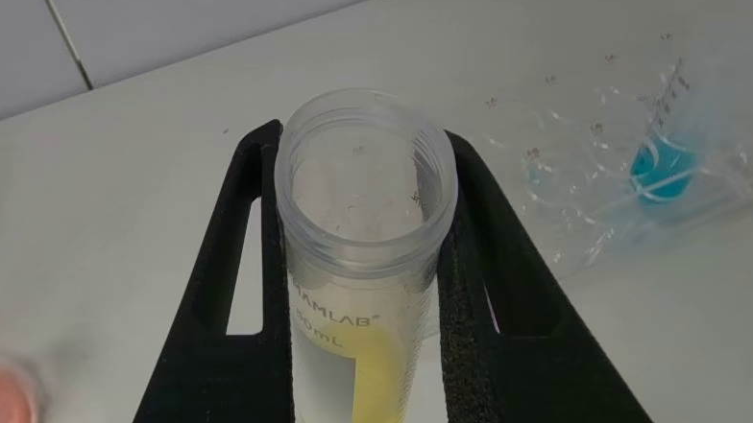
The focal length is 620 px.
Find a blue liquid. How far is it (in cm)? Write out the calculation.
Position in the image: (662, 162)
Edges: (634, 160), (687, 186)
Span in pixels = √((687 - 634)² + (186 - 160)²) = 59 px
Actual span ≈ 3.1 cm
Distance = focal length × actual span / span in pixels = 620 × 3.1 / 59 = 32.6 cm
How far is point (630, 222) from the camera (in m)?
0.35
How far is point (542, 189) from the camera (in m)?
0.37
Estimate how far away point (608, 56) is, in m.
0.43
